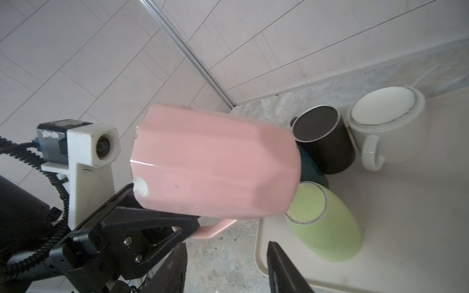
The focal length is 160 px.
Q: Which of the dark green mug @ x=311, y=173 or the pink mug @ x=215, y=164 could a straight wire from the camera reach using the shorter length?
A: the pink mug
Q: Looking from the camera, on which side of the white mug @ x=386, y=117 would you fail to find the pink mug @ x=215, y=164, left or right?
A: right
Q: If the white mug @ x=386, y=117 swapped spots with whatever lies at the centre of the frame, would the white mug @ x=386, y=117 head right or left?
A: left
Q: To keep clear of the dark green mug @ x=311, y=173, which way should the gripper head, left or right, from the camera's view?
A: left
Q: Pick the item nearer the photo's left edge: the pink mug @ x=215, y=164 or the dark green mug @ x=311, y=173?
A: the pink mug
